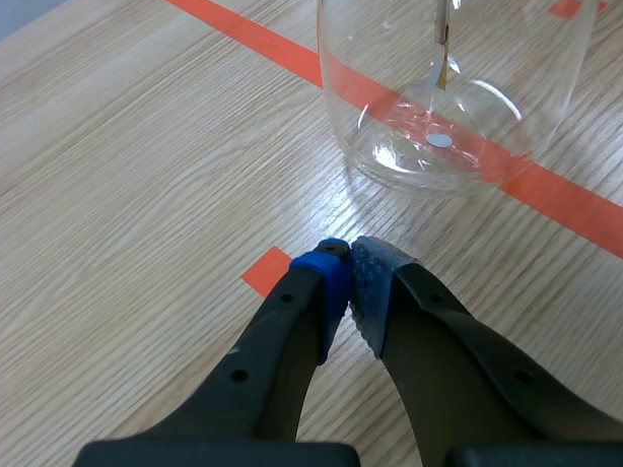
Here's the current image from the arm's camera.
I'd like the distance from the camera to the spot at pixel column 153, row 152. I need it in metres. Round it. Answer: 0.22
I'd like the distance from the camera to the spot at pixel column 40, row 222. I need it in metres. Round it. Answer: 0.22
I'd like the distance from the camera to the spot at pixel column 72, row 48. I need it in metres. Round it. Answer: 0.32
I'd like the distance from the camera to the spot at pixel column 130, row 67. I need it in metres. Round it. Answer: 0.28
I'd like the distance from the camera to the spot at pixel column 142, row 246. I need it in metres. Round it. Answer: 0.19
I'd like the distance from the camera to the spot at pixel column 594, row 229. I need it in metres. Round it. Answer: 0.14
